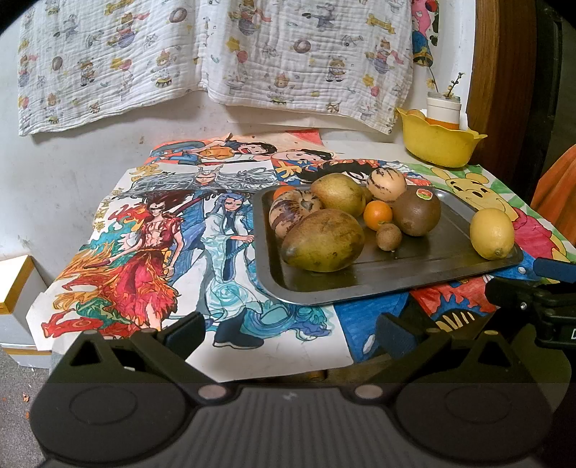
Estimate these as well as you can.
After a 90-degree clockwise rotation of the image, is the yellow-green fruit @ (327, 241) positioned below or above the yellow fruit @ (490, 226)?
above

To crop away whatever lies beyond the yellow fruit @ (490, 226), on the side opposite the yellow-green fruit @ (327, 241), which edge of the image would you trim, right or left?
right

